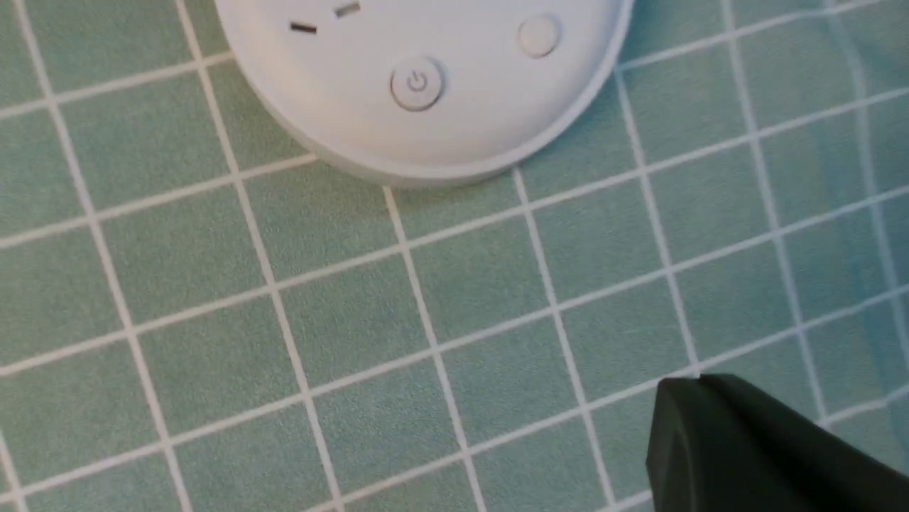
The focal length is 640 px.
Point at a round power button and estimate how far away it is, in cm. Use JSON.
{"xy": [417, 83], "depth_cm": 18.8}
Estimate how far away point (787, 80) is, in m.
0.247
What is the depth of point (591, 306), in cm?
23.5
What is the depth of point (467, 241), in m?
0.226
